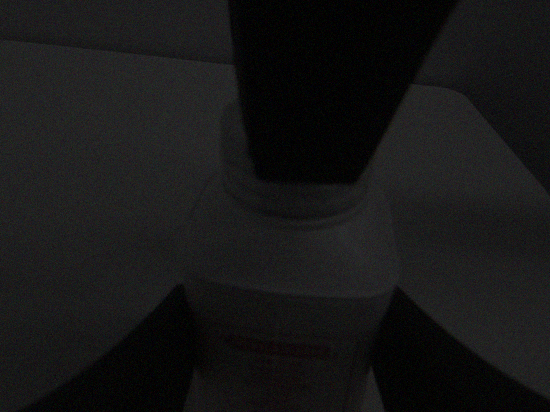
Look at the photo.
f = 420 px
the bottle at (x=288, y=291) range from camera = 10 centimeters.
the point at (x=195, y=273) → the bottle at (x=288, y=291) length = 2 centimeters.
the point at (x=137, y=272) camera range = 23 centimeters.
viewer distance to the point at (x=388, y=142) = 39 centimeters.
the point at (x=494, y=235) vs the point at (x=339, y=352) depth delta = 19 centimeters.
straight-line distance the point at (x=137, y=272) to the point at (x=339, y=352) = 16 centimeters.
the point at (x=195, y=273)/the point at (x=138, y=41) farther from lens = The point at (x=138, y=41).
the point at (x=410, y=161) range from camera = 37 centimeters.
